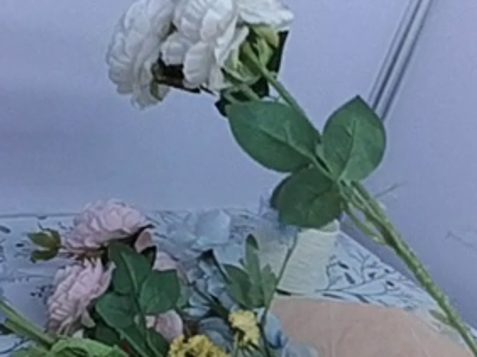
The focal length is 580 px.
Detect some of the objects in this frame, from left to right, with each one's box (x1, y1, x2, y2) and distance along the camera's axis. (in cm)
pink artificial flower: [47, 259, 113, 335], 42.1 cm
pink artificial flower: [63, 200, 151, 255], 44.5 cm
pink artificial flower: [147, 311, 184, 342], 45.6 cm
blue artificial flower: [198, 316, 233, 352], 48.8 cm
yellow artificial flower: [230, 310, 260, 347], 42.2 cm

